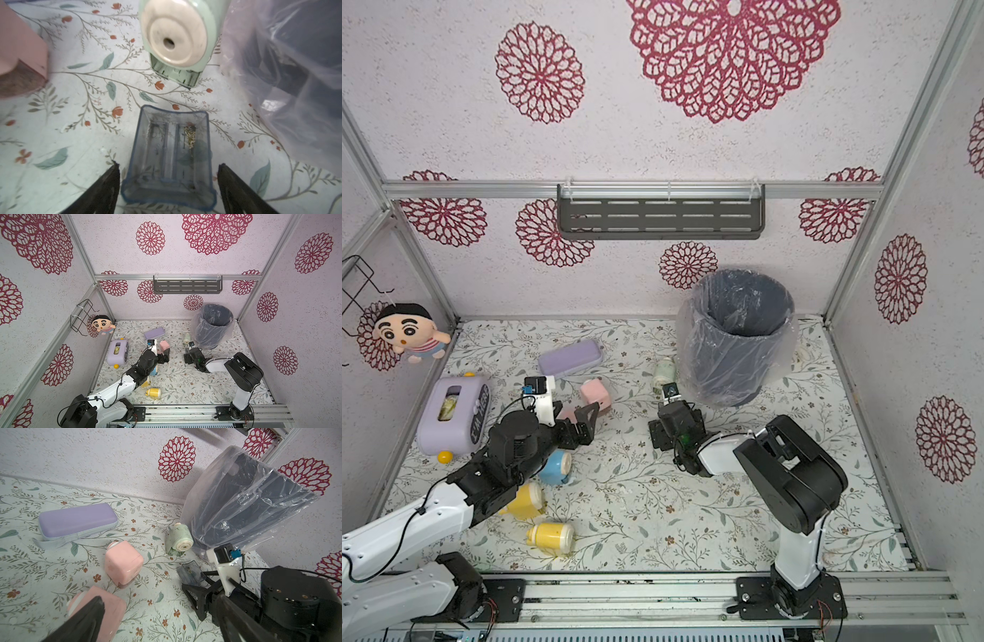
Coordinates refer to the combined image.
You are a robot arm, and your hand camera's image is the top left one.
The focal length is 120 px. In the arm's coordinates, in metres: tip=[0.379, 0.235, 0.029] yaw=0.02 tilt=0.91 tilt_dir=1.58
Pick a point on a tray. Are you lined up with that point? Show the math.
Tray: pixel (169, 155)
Spot straight below the gripper: (170, 172)
Error right in the image ≈ -0.001 m
Error up in the image ≈ 0.013 m
Image right, in the arm's axes = (cos(yaw), sin(yaw)) = (cos(0.02), sin(0.02)) = (1.000, 0.020)
Image up, in the arm's axes = (-sin(yaw), cos(yaw)) = (-0.020, 1.000)
Move = error right × image right + error up × image up = -0.001 × (1.000, 0.020) + 0.013 × (-0.020, 1.000) = (-0.001, 0.013) m
New position = tip + move = (0.379, 0.235) + (-0.001, 0.013) = (0.378, 0.248) m
Distance to move = √((-0.001)² + 0.013²) = 0.013 m
Lined up (within 0.02 m)? 0.013 < 0.02, so yes
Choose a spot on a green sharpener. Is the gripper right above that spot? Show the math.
Green sharpener: pixel (175, 37)
Spot straight below the gripper: (170, 172)
Error right in the image ≈ 0.003 m
Error up in the image ≈ 0.073 m
Image right, in the arm's axes = (cos(yaw), sin(yaw)) = (cos(0.02), sin(0.02)) = (1.000, 0.020)
Image up, in the arm's axes = (-sin(yaw), cos(yaw)) = (-0.020, 1.000)
Move = error right × image right + error up × image up = 0.003 × (1.000, 0.020) + 0.073 × (-0.020, 1.000) = (0.002, 0.073) m
New position = tip + move = (0.379, 0.235) + (0.002, 0.073) = (0.381, 0.308) m
Distance to move = √(0.002² + 0.073²) = 0.073 m
Lined up (within 0.02 m)? 0.073 ≥ 0.02, so no
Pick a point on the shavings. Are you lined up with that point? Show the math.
Shavings: pixel (190, 134)
Spot straight below the gripper: (170, 172)
Error right in the image ≈ 0.022 m
Error up in the image ≈ 0.032 m
Image right, in the arm's axes = (cos(yaw), sin(yaw)) = (cos(0.02), sin(0.02)) = (1.000, 0.020)
Image up, in the arm's axes = (-sin(yaw), cos(yaw)) = (-0.020, 1.000)
Move = error right × image right + error up × image up = 0.022 × (1.000, 0.020) + 0.032 × (-0.020, 1.000) = (0.021, 0.032) m
New position = tip + move = (0.379, 0.235) + (0.021, 0.032) = (0.400, 0.267) m
Distance to move = √(0.021² + 0.032²) = 0.038 m
Lined up (within 0.02 m)? 0.038 ≥ 0.02, so no
